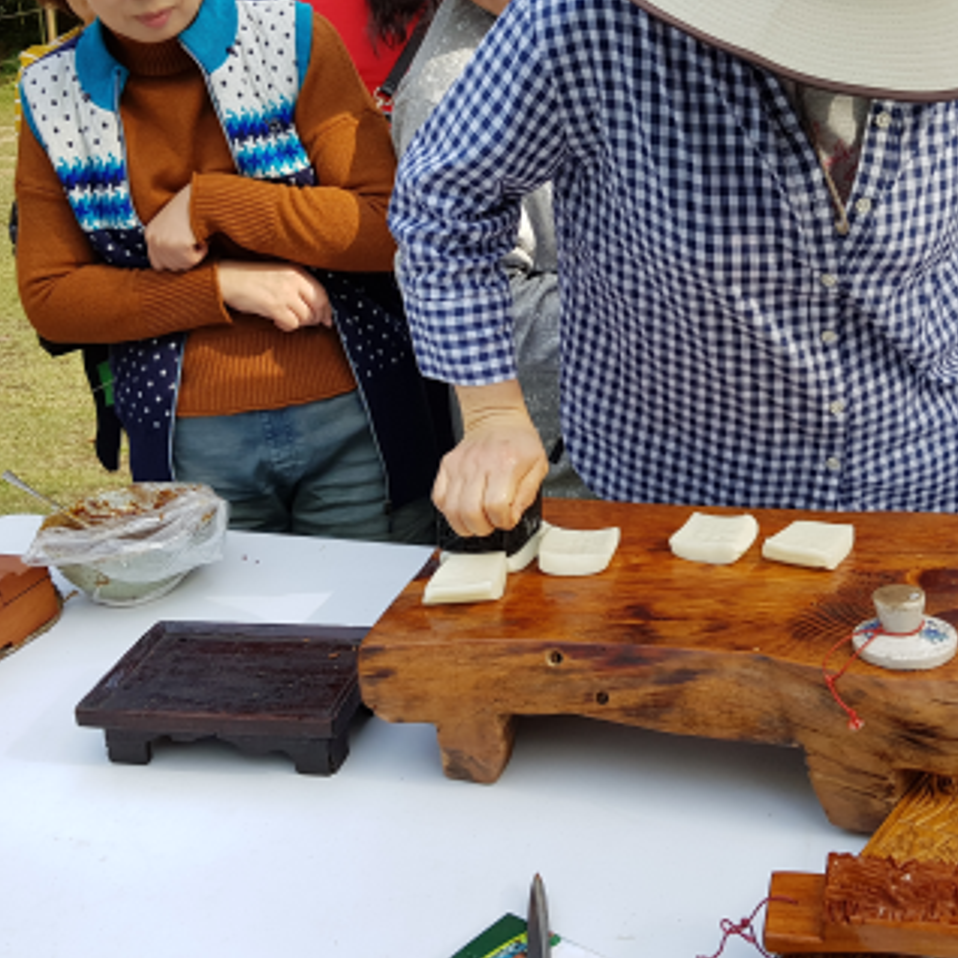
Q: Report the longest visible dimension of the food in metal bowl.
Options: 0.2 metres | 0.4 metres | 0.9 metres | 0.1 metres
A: 0.2 metres
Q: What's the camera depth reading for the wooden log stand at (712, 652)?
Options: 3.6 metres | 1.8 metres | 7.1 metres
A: 1.8 metres
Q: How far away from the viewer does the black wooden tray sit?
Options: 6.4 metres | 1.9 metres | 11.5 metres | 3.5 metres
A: 1.9 metres
